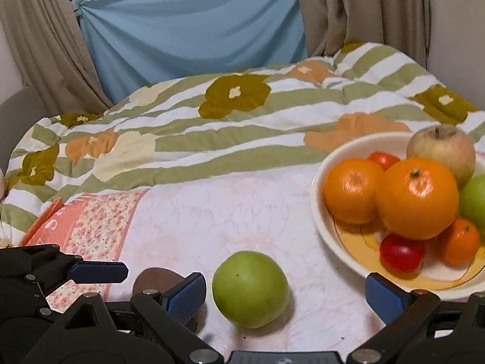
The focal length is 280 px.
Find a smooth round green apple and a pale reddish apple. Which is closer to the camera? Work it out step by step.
Smooth round green apple: pixel (250, 286), depth ≈ 16.7 cm
Pale reddish apple: pixel (447, 145), depth ≈ 20.7 cm
Depths: 16.7 < 20.7
Closer: smooth round green apple
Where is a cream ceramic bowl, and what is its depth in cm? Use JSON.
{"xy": [394, 142], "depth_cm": 28.0}
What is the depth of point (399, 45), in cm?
111.4
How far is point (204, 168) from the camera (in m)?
0.66
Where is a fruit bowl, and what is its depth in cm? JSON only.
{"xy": [354, 244], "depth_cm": 22.3}
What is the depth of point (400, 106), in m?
0.69
